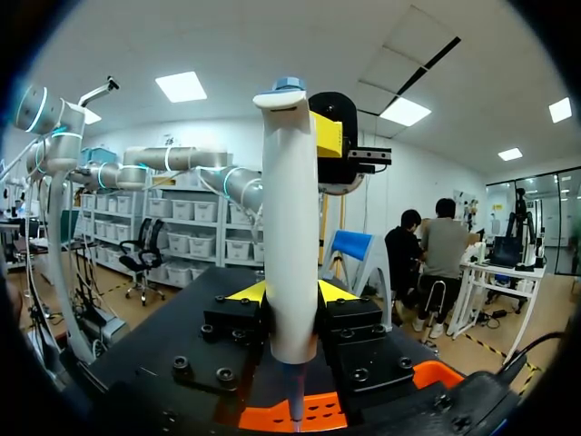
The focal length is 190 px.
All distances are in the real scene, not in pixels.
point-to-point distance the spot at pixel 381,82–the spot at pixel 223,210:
2.37 m
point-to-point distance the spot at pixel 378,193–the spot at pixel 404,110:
1.40 m
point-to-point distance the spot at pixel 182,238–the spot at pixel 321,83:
2.47 m
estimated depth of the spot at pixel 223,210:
2.14 m
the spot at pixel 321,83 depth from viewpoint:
1.84 m
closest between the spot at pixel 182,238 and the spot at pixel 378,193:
the spot at pixel 182,238
